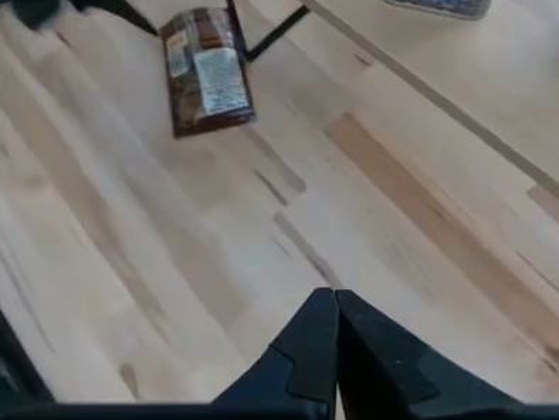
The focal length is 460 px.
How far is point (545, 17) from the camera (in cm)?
26.2
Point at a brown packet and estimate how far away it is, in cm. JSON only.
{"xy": [203, 58], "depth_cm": 44.2}
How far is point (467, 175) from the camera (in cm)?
39.3
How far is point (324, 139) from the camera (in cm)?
41.6
